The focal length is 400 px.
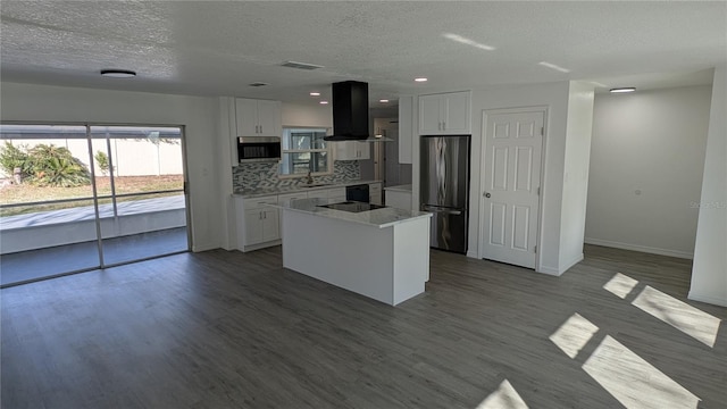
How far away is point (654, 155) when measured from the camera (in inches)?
226

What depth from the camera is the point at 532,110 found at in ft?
16.2

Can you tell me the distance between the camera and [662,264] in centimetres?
538

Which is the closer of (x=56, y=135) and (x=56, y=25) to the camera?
(x=56, y=25)

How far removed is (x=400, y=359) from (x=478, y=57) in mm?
2528

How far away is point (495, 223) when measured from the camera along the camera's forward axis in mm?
5480

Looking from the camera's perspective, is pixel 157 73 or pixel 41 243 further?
pixel 41 243

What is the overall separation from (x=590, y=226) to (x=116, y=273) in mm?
7053

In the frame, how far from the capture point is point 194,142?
6.12 meters

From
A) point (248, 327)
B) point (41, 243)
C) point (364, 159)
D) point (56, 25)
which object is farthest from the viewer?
point (364, 159)

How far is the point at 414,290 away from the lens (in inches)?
170

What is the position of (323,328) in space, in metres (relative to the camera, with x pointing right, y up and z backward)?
(-0.36, -1.12, -3.60)

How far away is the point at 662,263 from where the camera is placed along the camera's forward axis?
17.8 feet

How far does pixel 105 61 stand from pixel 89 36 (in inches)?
35.5

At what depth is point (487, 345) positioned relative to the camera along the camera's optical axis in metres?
3.26

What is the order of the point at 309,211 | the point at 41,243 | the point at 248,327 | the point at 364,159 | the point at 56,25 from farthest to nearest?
1. the point at 364,159
2. the point at 41,243
3. the point at 309,211
4. the point at 248,327
5. the point at 56,25

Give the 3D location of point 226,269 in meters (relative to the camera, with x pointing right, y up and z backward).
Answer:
(-1.84, -0.88, -5.34)

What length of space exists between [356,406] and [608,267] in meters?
4.26

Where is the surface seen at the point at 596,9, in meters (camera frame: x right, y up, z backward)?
(1.25, 1.05, -2.14)

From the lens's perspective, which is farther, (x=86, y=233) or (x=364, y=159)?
(x=364, y=159)

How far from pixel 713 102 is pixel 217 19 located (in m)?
4.52

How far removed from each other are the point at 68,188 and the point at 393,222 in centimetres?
436

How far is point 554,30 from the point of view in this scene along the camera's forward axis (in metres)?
2.53
